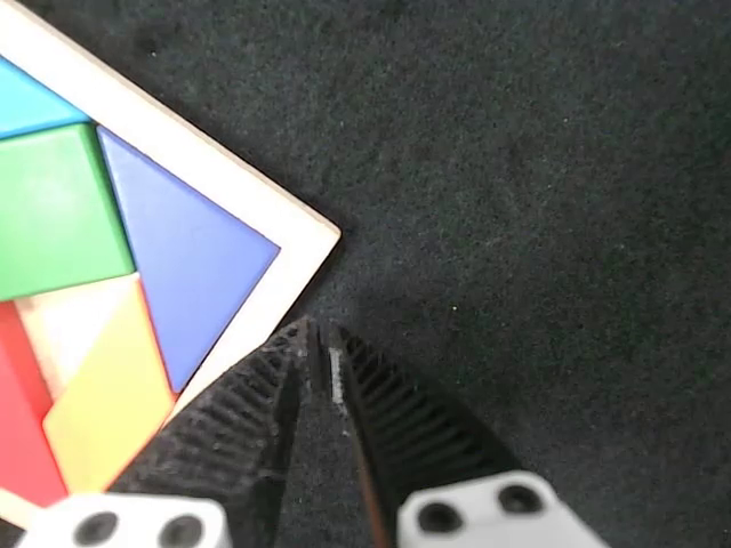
Depth reading at the spot at pixel (523,167)?
a: 13 cm b: 23 cm c: 4 cm d: 7 cm
a
How far off is the spot at pixel (696,453) from whoever took this picture?
a: 7 cm b: 32 cm c: 15 cm
c
Given 20 cm, is the spot at pixel (242,66) nearer the camera than that?
a: Yes b: No
a
Give me the depth of the spot at pixel (67,445).
a: 64 cm b: 23 cm c: 38 cm d: 14 cm
d
Between the spot at pixel (96,508) and the spot at pixel (348,152), what's closest to the camera?
a: the spot at pixel (96,508) b: the spot at pixel (348,152)
a
Say the depth of the spot at pixel (561,444).
a: 6 cm b: 9 cm c: 15 cm d: 24 cm
c
